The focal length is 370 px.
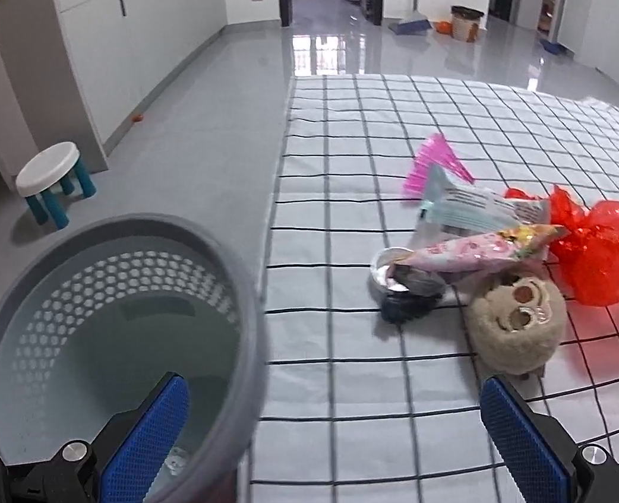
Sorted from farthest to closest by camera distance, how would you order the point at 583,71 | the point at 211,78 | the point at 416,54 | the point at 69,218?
the point at 583,71
the point at 416,54
the point at 211,78
the point at 69,218

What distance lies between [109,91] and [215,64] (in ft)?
3.134

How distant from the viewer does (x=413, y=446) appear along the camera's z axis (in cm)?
17.9

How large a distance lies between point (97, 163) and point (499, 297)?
4.736 feet

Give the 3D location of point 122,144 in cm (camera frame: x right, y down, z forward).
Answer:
(-81.0, -46.9, 137.5)

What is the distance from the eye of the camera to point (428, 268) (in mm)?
217

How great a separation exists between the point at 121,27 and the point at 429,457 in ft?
5.590

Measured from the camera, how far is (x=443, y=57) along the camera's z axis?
2.016 metres

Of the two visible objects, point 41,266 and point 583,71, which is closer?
point 41,266

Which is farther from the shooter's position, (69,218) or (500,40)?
(500,40)

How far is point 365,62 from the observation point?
1899 millimetres

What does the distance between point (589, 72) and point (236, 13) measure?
309.7cm

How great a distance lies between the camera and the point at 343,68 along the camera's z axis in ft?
5.976

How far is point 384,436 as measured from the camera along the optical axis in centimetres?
18.5

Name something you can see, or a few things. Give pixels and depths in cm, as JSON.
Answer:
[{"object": "basket", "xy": [241, 326], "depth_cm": 21.5}]

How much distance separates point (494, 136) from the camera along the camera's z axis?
407 millimetres

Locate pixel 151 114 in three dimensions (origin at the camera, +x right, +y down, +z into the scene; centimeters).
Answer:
(-76.6, -66.4, 154.9)

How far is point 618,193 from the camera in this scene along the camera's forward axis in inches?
12.90
